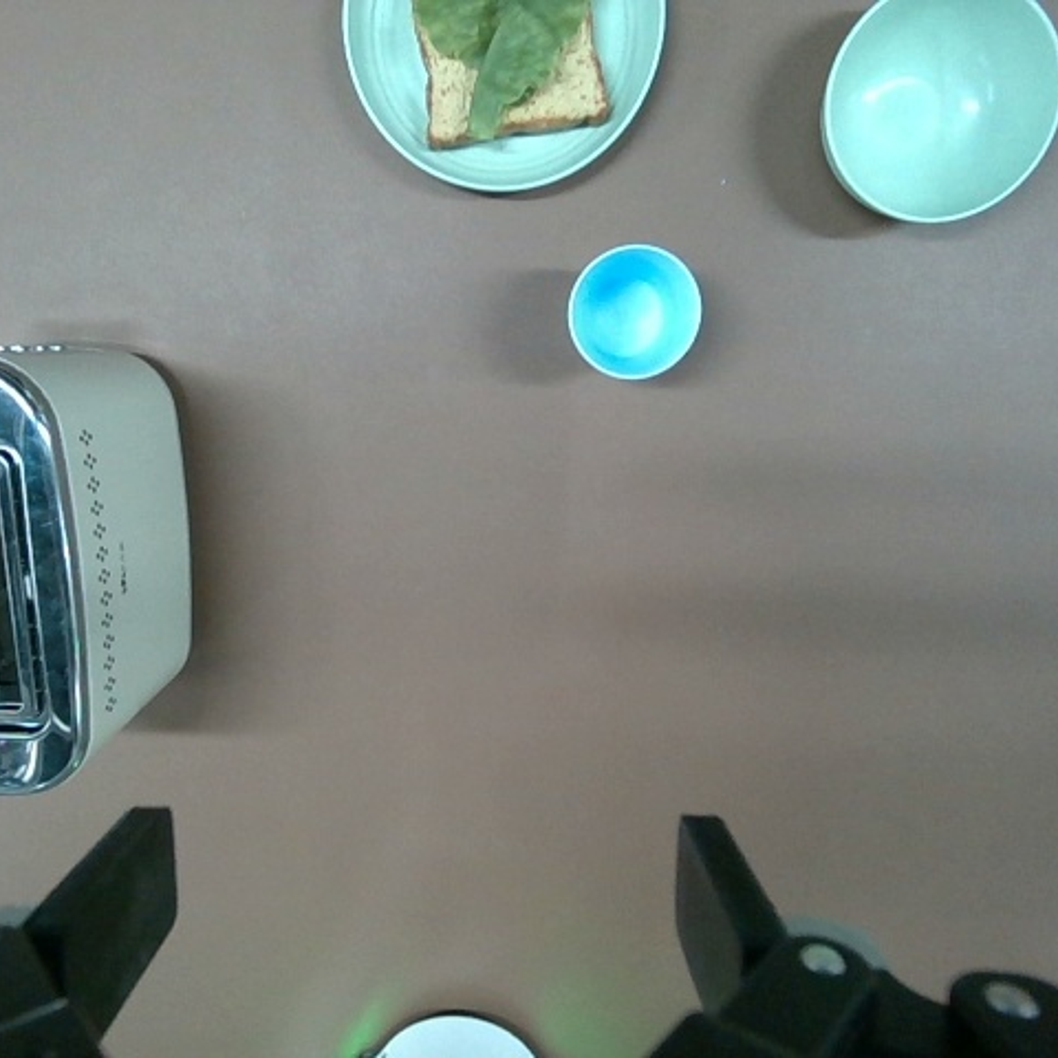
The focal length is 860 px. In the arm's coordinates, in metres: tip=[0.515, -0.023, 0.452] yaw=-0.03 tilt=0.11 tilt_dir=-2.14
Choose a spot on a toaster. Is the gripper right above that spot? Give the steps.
Toaster: at (29, 457)
Going straight down, the gripper lands at: (502, 509)
Offset right in the image ≈ -0.237 m
Offset up in the image ≈ 0.058 m
Image right, in the arm's axes = (cos(yaw), sin(yaw)) = (cos(-0.03), sin(-0.03)) = (1.000, -0.030)
Image up, in the arm's axes = (-sin(yaw), cos(yaw)) = (0.030, 1.000)
Move = offset right × image right + offset up × image up = -0.237 × (1.000, -0.030) + 0.058 × (0.030, 1.000) = (-0.235, 0.065) m
New position = tip + move = (0.515, -0.023) + (-0.235, 0.065) = (0.280, 0.042) m
Length of the move = √((-0.235)² + 0.065²) = 0.244 m
Lined up (within 0.02 m)? 0.244 ≥ 0.02, so no
